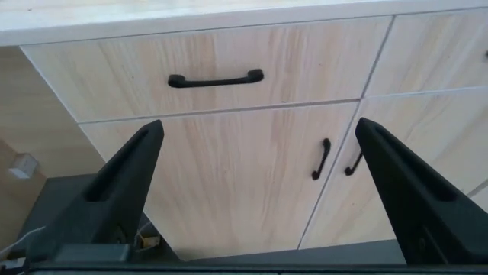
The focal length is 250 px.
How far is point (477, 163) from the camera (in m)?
0.69
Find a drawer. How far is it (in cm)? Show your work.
Position in the image: (105, 75)
Edge pixels: (50, 84), (375, 56)
Span in the image = √((375 - 50)² + (84 - 56)²) = 326 px
Real span ≈ 44.0 cm
Distance = focal length · real span / span in the image = 250 · 44.0 / 326 = 33.7 cm
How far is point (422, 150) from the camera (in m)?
0.59
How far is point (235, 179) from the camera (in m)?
0.59
